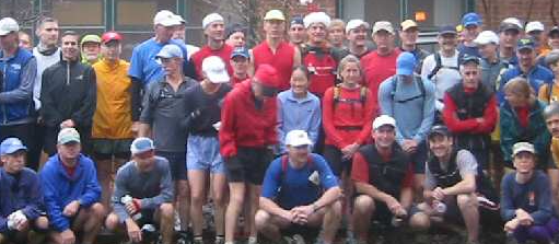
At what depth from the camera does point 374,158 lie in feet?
30.1

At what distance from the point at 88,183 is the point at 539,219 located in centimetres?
362

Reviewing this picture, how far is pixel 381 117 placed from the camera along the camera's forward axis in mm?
9067

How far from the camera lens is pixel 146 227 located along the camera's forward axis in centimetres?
906

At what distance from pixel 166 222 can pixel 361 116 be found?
1873mm

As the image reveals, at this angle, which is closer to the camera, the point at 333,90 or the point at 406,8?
the point at 333,90

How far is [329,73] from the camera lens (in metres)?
9.74

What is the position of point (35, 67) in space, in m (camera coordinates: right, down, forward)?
(-2.10, -0.47, 9.41)

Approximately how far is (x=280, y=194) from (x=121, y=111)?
67.2 inches

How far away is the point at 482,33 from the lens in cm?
1016

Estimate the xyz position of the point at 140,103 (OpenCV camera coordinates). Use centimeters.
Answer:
(-122, -16, 965)

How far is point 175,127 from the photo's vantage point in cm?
931

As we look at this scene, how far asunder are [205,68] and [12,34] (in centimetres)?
179

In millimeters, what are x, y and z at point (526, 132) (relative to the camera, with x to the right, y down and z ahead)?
(2053, 90, 9354)

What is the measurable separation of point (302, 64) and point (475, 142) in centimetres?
163

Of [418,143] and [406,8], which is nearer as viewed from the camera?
[418,143]

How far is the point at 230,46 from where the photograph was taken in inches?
393

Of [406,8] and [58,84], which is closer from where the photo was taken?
[58,84]

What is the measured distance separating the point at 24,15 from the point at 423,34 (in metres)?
4.96

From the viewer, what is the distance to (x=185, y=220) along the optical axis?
369 inches

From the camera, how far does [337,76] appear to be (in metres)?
9.70
